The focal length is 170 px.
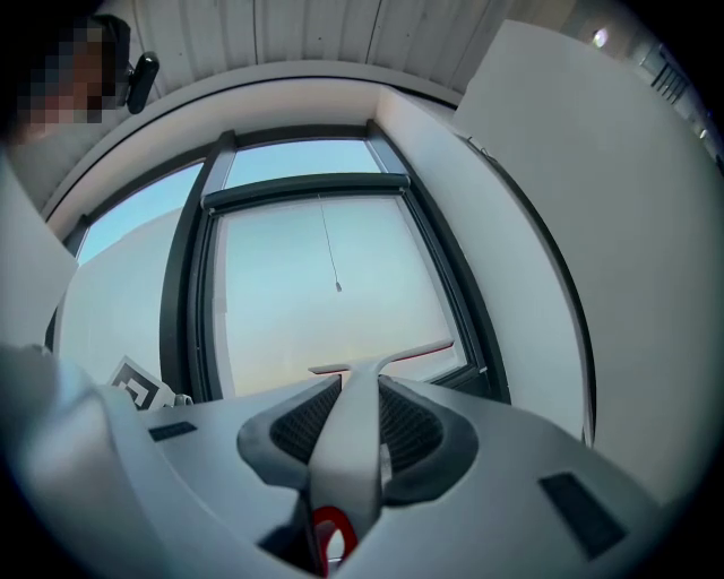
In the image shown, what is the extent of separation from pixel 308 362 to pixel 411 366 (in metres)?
0.307

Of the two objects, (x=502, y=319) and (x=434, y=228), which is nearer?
(x=502, y=319)

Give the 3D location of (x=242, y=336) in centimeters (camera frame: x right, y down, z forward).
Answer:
(-35.4, 13.0, 45.1)

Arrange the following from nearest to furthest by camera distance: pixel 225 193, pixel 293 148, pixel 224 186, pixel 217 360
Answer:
1. pixel 217 360
2. pixel 225 193
3. pixel 224 186
4. pixel 293 148

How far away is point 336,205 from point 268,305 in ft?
1.581

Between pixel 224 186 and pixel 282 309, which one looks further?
pixel 224 186

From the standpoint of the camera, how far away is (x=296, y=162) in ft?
2.572

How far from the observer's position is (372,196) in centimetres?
70.7

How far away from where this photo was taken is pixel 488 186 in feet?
1.239

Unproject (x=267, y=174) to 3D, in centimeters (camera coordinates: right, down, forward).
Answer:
(-47.5, -60.9, 71.5)

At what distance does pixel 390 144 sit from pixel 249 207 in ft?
2.559

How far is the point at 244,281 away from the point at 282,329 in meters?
0.214

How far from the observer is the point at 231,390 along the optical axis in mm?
390

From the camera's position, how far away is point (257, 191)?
0.511 m

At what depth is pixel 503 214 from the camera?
359 mm

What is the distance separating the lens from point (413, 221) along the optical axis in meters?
0.654

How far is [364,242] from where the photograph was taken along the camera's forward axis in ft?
2.054
